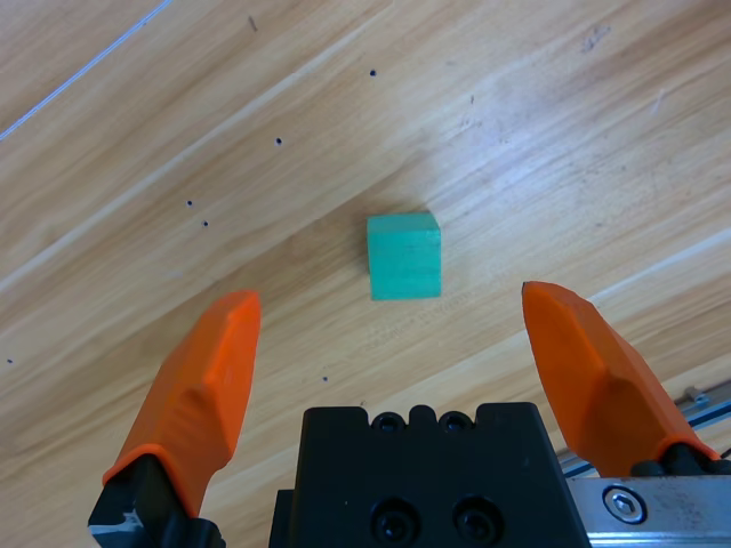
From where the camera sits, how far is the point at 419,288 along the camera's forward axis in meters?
0.256

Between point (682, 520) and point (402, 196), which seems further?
point (402, 196)

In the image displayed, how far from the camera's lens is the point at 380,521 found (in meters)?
0.063

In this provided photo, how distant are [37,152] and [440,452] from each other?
0.311 m

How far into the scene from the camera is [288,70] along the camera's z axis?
0.253 meters

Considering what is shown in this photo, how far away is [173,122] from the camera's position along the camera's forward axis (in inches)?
10.42

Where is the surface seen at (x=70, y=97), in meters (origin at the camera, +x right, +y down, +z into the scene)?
(-0.173, -0.106, 0.261)

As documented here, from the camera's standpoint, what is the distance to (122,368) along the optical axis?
328 millimetres

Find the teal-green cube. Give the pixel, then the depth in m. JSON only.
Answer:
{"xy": [404, 255], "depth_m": 0.249}

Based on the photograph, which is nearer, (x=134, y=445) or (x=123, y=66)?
(x=134, y=445)

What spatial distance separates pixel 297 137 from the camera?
26.6 cm

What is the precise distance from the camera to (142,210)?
0.285 metres

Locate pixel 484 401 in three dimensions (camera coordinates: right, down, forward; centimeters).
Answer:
(8.9, 9.2, 33.2)

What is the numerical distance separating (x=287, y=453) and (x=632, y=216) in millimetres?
299

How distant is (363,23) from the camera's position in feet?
0.800

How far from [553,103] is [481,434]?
239 mm

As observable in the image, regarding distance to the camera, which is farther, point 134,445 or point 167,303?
point 167,303
